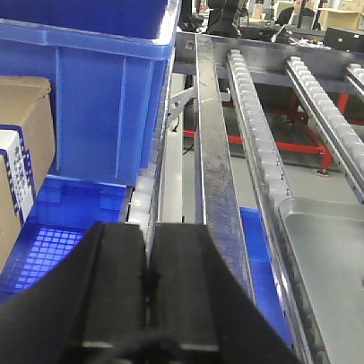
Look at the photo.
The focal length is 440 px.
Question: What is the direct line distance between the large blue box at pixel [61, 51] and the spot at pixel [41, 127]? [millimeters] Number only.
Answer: 71

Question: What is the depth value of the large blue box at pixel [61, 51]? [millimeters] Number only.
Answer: 384

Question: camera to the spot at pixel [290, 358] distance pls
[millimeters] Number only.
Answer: 71

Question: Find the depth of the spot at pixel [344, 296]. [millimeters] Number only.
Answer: 402

